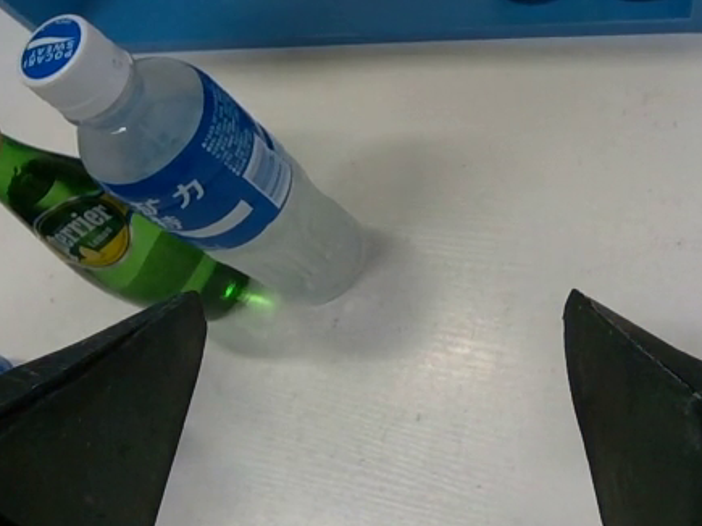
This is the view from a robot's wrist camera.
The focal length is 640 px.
The spot at x=494, y=250 appears at a camera distance of 0.349 metres.
The spot at x=675, y=231 lies at roughly 0.313 metres from the camera.
The estimated distance from the spot at x=675, y=231 to the spot at x=315, y=4 is 0.292 metres.
Taking depth into account, the spot at x=641, y=79 and the spot at x=538, y=134 are 0.066 metres apart.
The Euclidean distance from the spot at x=494, y=250 to the spot at x=160, y=37 measures 0.324 metres.
The distance between the camera and the spot at x=641, y=79 comes out to 0.346 metres.
Between the spot at x=160, y=37 and the spot at x=538, y=134, the one lying at greater depth is the spot at x=160, y=37.
